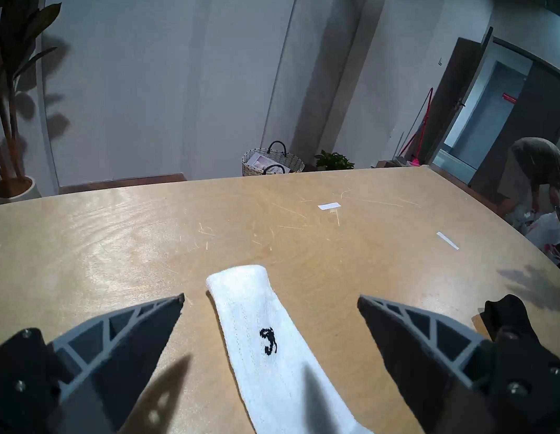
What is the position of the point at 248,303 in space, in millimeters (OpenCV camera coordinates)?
(-24, 66, 191)

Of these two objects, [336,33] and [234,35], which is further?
[336,33]

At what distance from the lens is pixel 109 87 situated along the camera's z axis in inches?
48.24

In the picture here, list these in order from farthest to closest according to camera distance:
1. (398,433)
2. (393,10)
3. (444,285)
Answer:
1. (393,10)
2. (444,285)
3. (398,433)

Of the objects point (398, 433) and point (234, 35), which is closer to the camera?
point (398, 433)

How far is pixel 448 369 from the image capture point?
0.057 meters

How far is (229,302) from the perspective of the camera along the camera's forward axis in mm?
191

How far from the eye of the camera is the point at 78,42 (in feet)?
3.298

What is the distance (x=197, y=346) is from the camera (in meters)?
0.179

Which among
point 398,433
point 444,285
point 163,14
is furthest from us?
point 163,14

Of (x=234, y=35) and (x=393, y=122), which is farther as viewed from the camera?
(x=393, y=122)

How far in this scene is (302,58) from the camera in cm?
180.6

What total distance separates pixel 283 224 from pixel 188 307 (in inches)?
6.46

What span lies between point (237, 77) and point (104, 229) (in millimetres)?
1510

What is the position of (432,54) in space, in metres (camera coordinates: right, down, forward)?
(1.764, -1.887, 2.646)

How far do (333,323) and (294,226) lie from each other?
0.452 feet

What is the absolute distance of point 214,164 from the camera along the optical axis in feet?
5.832

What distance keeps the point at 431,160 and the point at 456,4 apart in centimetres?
223.4

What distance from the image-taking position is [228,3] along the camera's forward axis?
119.8 centimetres

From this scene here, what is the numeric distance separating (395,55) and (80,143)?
2.455 meters

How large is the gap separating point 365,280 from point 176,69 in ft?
5.168

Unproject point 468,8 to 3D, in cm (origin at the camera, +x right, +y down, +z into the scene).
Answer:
(234.6, -262.2, 248.5)

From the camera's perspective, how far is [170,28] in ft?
4.015
